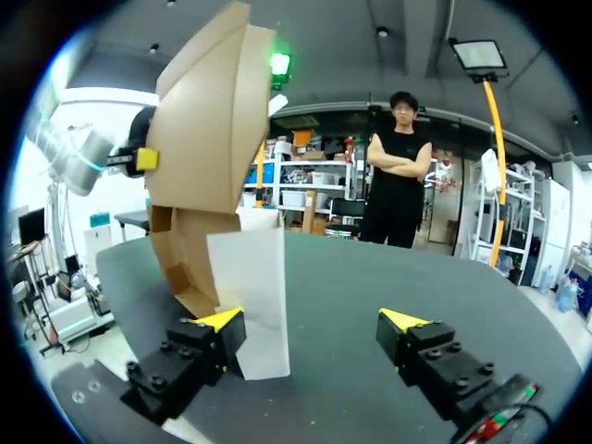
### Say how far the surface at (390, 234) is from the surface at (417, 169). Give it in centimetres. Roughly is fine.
approximately 49 centimetres

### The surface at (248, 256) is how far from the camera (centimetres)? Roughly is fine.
approximately 10 centimetres

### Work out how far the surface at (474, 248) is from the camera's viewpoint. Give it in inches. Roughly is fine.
approximately 84 inches

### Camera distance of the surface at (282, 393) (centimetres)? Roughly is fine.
approximately 12 centimetres

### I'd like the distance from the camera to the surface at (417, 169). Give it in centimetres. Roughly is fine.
approximately 102 centimetres

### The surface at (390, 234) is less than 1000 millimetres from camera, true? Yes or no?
no

